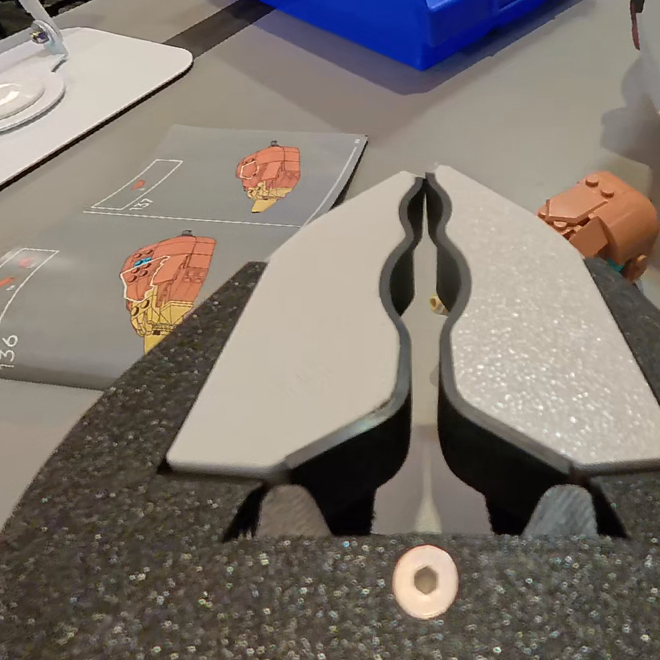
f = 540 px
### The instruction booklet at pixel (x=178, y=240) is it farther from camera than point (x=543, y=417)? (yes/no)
Yes.

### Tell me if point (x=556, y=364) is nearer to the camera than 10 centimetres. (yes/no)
Yes.

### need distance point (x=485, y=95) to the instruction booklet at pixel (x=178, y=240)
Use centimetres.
Approx. 20.7 centimetres.

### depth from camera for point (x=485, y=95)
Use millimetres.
Approx. 313 millimetres.

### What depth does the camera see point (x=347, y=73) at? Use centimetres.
Approx. 35.7 centimetres.

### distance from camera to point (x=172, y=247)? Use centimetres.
Approx. 24.6 centimetres.

